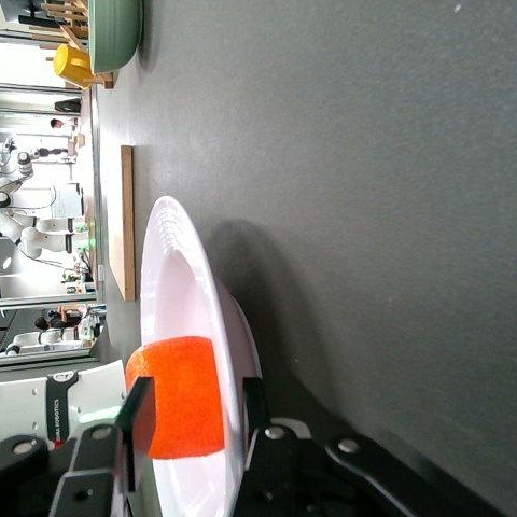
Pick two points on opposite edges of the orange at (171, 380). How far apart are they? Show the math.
Real size: about 6.0 cm
Edge pixels: (165, 339), (184, 457)
Size in the image = sqrt((184 - 165)^2 + (457 - 339)^2) = 120 px
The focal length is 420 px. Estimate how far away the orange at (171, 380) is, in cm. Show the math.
Depth = focal length * real size / size in the image = 420 * 6.0 / 120 = 21.0 cm
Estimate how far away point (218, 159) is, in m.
0.249
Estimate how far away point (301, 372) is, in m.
0.166
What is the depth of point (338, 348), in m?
0.142
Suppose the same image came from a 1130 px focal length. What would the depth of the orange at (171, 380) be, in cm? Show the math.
Depth = focal length * real size / size in the image = 1130 * 6.0 / 120 = 56.5 cm
